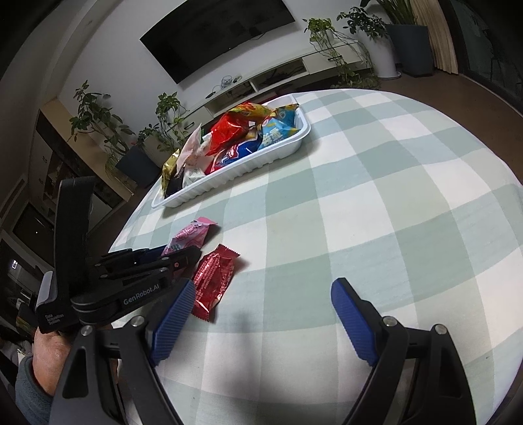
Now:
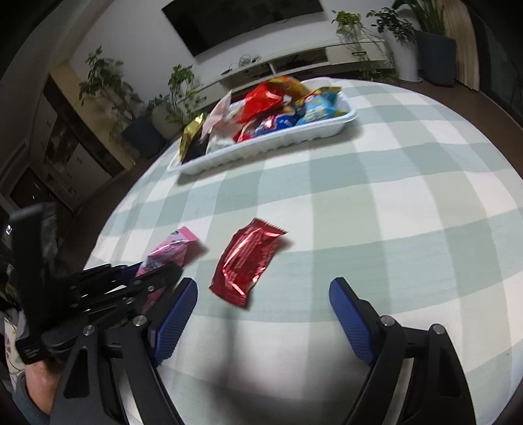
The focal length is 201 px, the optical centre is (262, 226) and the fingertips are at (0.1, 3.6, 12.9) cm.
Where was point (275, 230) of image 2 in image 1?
[232, 254]
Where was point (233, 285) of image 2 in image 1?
[199, 302]
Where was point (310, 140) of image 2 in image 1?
[270, 162]
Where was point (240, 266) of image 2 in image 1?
[205, 286]
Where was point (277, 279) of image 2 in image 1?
[236, 296]
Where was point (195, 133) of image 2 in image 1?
[173, 169]
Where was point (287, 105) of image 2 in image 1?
[251, 130]
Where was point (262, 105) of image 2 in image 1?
[226, 136]
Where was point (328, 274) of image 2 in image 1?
[280, 289]
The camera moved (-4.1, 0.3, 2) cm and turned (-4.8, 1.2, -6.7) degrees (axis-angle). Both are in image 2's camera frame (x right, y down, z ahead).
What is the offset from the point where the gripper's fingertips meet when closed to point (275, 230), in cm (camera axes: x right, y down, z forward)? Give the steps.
In image 1: (232, 254)
Lens distortion: small
Corrected for the turn = (232, 254) rotated by (4.8, -1.2, 6.7) degrees = (226, 233)
Parallax in x = 226 − 275 = -49 px
Pixels from centre = 226 − 262 = -36 px
Depth = (focal length × move right − pixels from centre × move ahead) ÷ parallax = (201 × (-4.1) − (-36) × 2) ÷ (-49) = (-824.1 − (-72)) ÷ (-49) = -752.1 ÷ (-49) = 15.3 cm
Right of the camera = (x − centre x) × depth ÷ focal length = (275 − 262) × 15.3 ÷ 201 = 1.0 cm
Down from the camera = (y − centre y) × depth ÷ focal length = (230 − 226) × 15.3 ÷ 201 = 0.3 cm
Offset = (right, down, depth) − fingertips = (1.0, 0.3, 15.3) − (0.1, 3.6, 12.9) = (0.9, -3.3, 2.4) cm
Would the fingertips close on that exact spot? no
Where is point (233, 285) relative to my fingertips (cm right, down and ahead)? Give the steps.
In image 1: (199, 302)
Lens distortion: too large to triangulate
Depth by eye ≈ 13.6 cm
Right of the camera = (x − centre x) × depth ÷ focal length = (233 − 262) × 13.6 ÷ 201 = -2.0 cm
Down from the camera = (y − centre y) × depth ÷ focal length = (285 − 226) × 13.6 ÷ 201 = 4.0 cm
Offset = (right, down, depth) − fingertips = (-2.0, 4.0, 13.6) − (0.1, 3.6, 12.9) = (-2.1, 0.4, 0.7) cm
Would the fingertips close on that exact spot? maybe
